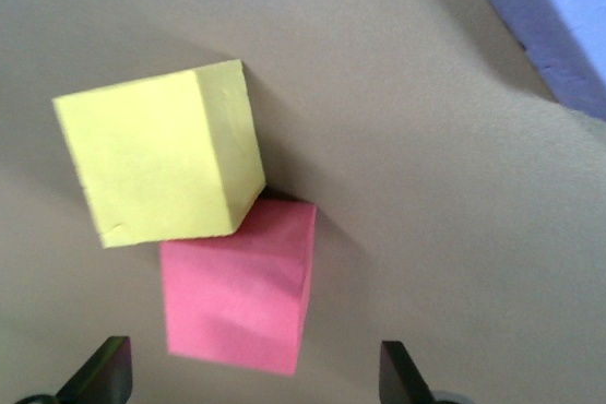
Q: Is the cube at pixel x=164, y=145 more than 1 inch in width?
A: yes
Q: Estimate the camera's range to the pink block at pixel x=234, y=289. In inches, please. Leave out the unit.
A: 6.8
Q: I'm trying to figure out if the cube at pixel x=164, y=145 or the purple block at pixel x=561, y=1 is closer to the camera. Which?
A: purple block
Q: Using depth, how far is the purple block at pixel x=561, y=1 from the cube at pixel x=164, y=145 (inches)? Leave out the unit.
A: 5.3
